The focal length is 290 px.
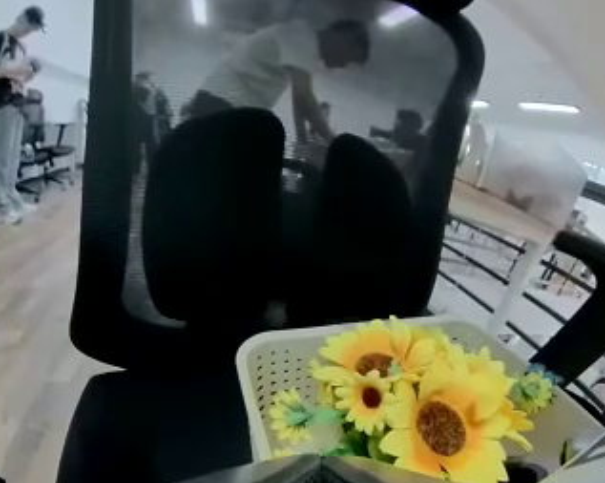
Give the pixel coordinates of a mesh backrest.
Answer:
(275, 117)

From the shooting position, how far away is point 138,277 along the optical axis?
29.4 cm

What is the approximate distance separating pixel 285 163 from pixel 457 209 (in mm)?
650

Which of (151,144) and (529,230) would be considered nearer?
(151,144)

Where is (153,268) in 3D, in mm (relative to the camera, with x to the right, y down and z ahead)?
(-162, 24, 298)

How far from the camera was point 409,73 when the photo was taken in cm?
37.9

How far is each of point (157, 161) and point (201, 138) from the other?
0.162 ft

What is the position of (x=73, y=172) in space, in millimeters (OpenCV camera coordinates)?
(-3375, -1185, 3809)

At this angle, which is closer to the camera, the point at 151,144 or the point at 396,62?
the point at 151,144

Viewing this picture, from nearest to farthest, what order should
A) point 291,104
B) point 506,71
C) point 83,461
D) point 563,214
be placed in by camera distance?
1. point 83,461
2. point 291,104
3. point 563,214
4. point 506,71

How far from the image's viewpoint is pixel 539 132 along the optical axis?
4877 mm

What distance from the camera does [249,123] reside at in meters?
0.310

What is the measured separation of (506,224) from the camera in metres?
0.842

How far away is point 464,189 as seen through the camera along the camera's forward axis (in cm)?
73.7

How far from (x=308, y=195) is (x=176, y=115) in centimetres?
16.4

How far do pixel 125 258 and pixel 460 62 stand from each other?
528mm

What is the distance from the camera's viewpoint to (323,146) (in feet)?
1.126

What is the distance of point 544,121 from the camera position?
14.833 feet

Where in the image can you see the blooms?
[438,422]
